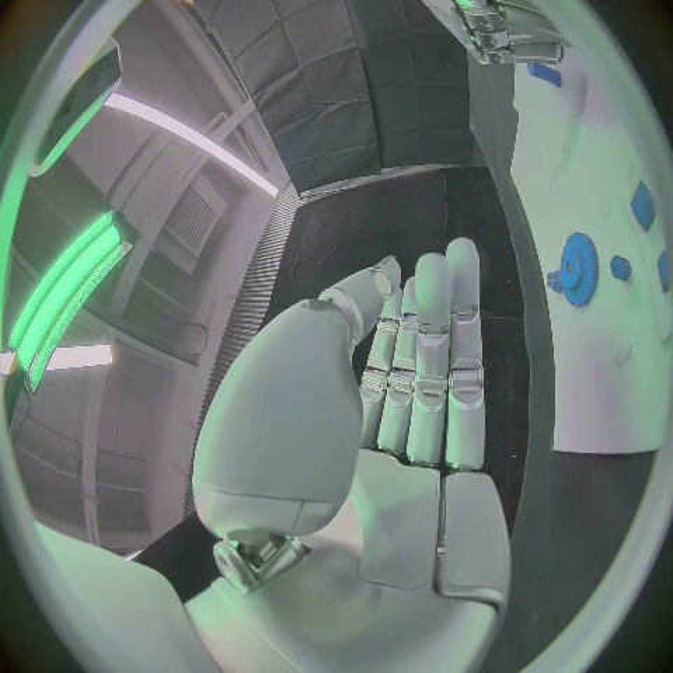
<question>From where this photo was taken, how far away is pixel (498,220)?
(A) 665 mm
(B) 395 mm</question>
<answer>A</answer>
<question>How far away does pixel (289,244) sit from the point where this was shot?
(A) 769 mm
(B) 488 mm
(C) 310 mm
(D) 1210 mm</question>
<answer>D</answer>
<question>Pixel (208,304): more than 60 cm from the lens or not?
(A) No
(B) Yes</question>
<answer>B</answer>
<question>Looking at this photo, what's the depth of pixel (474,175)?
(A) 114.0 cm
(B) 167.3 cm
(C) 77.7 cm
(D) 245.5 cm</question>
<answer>C</answer>
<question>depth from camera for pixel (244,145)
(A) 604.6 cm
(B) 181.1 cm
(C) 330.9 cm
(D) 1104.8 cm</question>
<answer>B</answer>
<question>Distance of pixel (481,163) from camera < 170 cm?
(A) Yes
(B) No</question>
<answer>A</answer>
